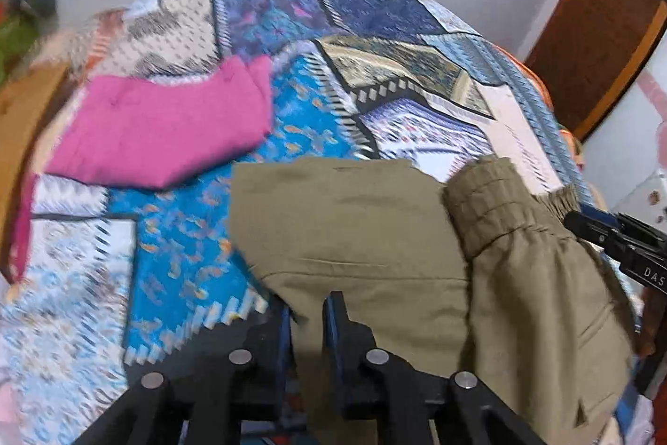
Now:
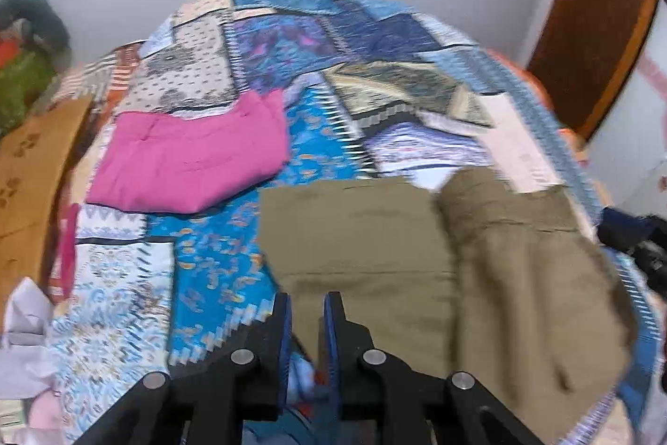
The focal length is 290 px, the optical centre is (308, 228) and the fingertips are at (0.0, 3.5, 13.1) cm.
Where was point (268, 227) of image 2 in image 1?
[241, 209]
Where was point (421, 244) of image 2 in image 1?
[427, 244]
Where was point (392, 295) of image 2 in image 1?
[390, 305]
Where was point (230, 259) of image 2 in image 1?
[195, 243]
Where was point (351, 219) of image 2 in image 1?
[343, 206]
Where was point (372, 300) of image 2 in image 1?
[367, 309]
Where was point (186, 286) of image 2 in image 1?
[146, 271]
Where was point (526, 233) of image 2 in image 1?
[549, 240]
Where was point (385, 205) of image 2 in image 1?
[385, 192]
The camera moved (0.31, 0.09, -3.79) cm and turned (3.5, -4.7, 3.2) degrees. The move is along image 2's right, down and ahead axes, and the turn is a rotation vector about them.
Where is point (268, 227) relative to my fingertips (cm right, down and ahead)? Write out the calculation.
In image 1: (241, 209)
Lens distortion: small
Without the rotation = (241, 209) rotated by (-3.5, 4.7, -3.2) degrees = (265, 230)
Shift in x = 265 - 268 = -3 px, too small to triangulate
Depth: about 18.1 cm
Right of the camera = (x - centre x) * depth / focal length = (268 - 308) * 18.1 / 290 = -2.5 cm
Down from the camera = (y - centre y) * depth / focal length = (227 - 228) * 18.1 / 290 = -0.1 cm
From the fingertips = (right, down, depth) - fingertips = (-2.5, -0.1, 18.1) - (0.0, 3.5, 13.1) = (-2.5, -3.6, 5.0) cm
Between the fingers? no
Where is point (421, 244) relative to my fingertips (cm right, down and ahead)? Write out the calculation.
In image 1: (427, 244)
Lens distortion: small
Without the rotation = (427, 244) rotated by (-3.5, 4.7, -3.2) degrees = (458, 255)
Shift in x = 458 - 421 = 37 px
Pixels from centre = 458 - 308 = 150 px
Depth = (focal length * move right - pixels from centre * move ahead) / shift = (290 * 0.31 - 150 * (-3.79)) / 37 = (89.9 - (-568.5)) / 37 = 658.4 / 37 = 17.8 cm
Right of the camera: about 7.4 cm
Down from the camera: about 1.1 cm
From the fingertips = (right, down, depth) - fingertips = (7.4, 1.1, 17.8) - (0.0, 3.5, 13.1) = (7.4, -2.4, 4.7) cm
Between the fingers? no
